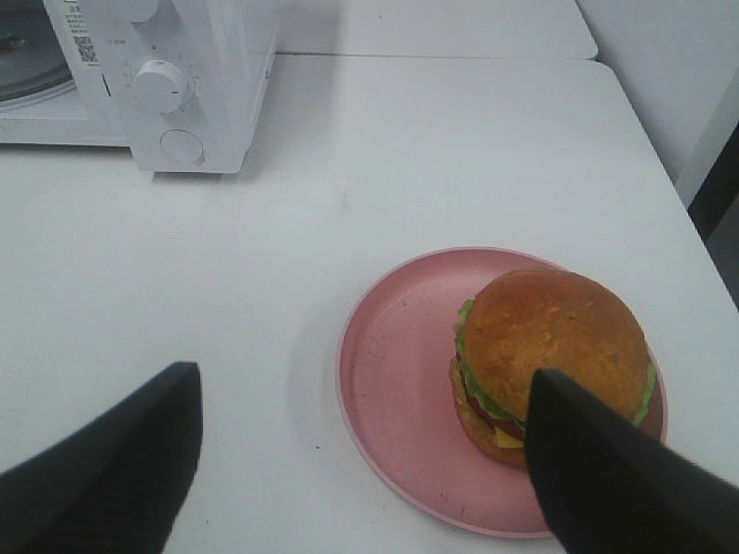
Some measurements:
Query: Could you check which is nearer to the camera, the burger at <554, 347> or the round pink plate at <392, 368>? Answer in JSON.
Result: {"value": "burger"}
Query: Could you check which is nearer to the camera, the spot at <448, 439> or the spot at <382, 59>? Answer in JSON.
Result: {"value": "spot at <448, 439>"}
Query: Could you check which is nearer to the camera, the spot at <664, 69> or the spot at <467, 448>? Answer in JSON.
Result: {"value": "spot at <467, 448>"}
